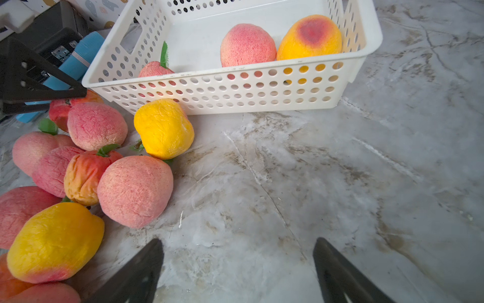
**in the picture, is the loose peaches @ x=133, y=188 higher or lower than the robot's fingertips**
Higher

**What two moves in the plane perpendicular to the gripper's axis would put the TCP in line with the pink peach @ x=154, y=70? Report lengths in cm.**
left 12.1, then up 7.5

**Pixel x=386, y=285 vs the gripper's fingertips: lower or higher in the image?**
Lower

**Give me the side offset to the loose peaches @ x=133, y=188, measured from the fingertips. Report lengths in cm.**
left 10.5

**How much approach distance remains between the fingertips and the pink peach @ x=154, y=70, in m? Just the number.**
0.198

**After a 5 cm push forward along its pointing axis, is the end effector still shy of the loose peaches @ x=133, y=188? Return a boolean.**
True

